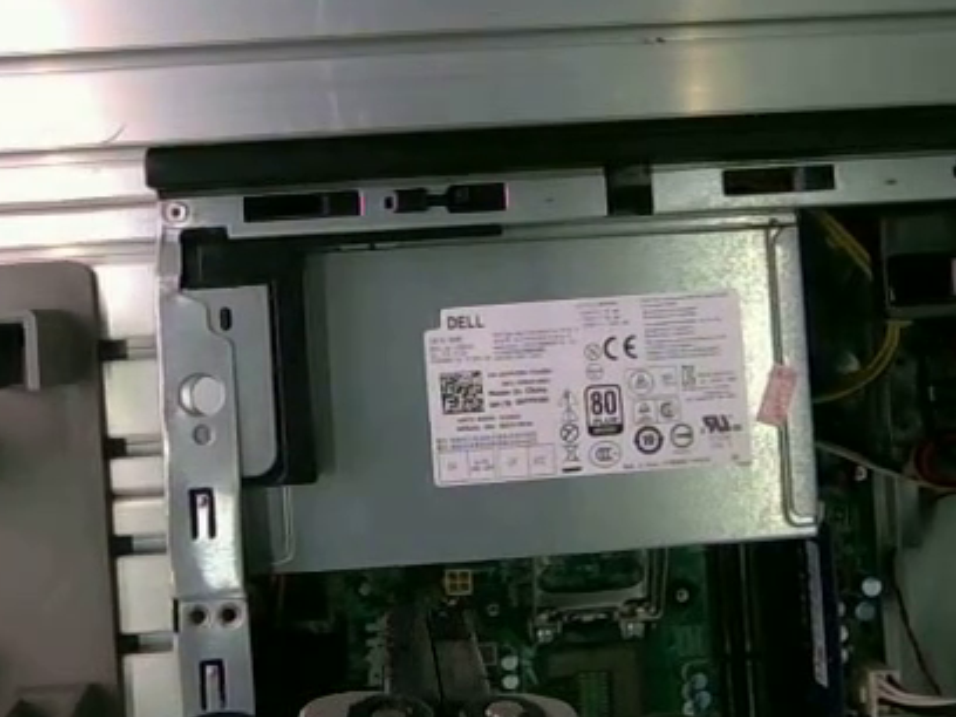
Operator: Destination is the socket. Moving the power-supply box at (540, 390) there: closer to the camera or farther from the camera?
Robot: farther
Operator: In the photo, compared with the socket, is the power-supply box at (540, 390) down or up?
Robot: up
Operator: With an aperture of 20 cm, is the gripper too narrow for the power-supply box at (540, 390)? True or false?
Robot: false
